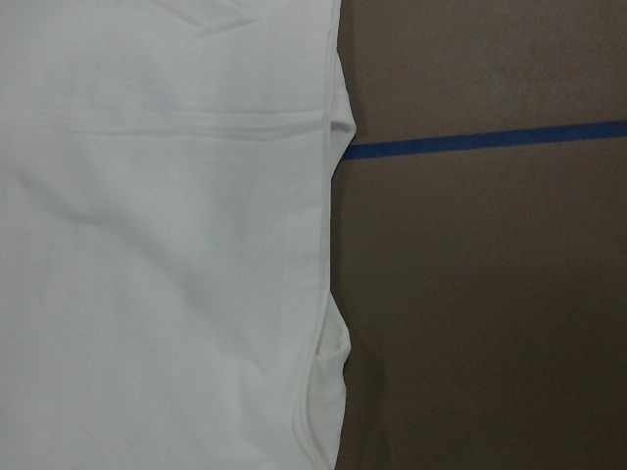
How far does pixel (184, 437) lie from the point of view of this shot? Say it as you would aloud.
twenty-eight centimetres
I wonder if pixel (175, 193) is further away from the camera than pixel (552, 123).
yes
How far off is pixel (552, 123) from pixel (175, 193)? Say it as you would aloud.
twenty-five centimetres
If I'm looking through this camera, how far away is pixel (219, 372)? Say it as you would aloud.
twenty-eight centimetres
